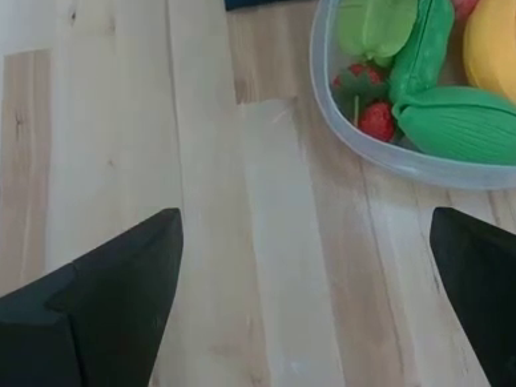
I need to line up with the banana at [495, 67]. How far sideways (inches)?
Right: 5 in
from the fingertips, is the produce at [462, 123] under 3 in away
No
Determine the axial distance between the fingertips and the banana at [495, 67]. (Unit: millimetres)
About 176 mm
